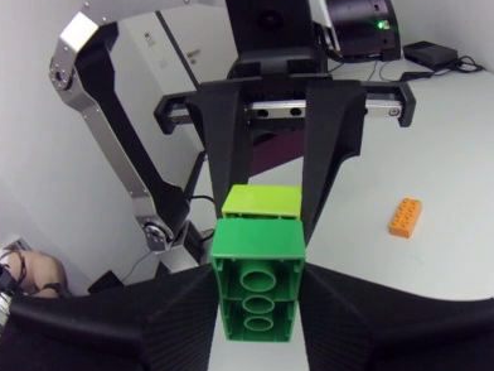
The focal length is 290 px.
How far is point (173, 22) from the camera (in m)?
2.293
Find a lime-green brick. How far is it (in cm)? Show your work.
Pixel: (260, 203)
Opposite edges: (226, 199), (299, 202)
Size in the image = √((299 - 226)² + (202 - 199)²) = 73 px
Real size ≈ 3.1 cm
Distance = focal length × real size / size in the image = 290 × 3.1 / 73 = 12.3 cm
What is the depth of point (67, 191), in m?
1.341
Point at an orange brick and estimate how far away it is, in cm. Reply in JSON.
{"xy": [405, 217], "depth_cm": 39.7}
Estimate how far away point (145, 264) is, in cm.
180.5
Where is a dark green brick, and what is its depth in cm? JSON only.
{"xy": [257, 283], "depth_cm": 11.0}
